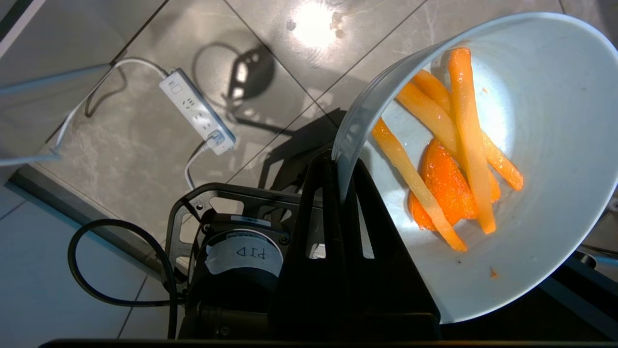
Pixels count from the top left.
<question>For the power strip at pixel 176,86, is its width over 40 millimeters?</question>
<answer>yep</answer>
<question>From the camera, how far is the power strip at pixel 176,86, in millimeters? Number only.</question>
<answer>703</answer>
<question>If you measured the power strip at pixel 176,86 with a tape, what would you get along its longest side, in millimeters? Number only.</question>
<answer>208</answer>
